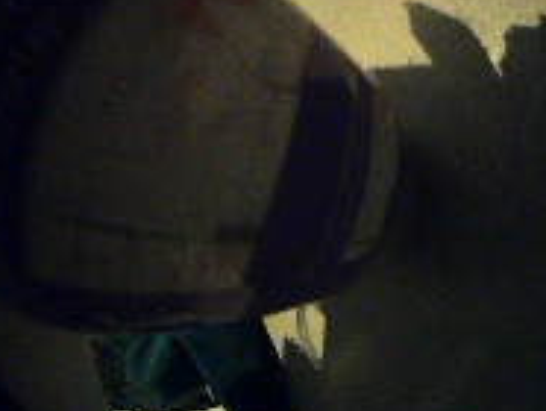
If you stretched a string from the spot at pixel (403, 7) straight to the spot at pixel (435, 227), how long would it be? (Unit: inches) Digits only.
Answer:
3.1
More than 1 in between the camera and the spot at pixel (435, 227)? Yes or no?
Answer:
Yes.
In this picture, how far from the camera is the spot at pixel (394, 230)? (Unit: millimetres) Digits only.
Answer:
64
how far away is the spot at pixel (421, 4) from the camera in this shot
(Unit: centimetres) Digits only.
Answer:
4.3
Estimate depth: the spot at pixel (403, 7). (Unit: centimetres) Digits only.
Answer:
4.9
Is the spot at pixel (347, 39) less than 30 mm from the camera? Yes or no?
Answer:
No.
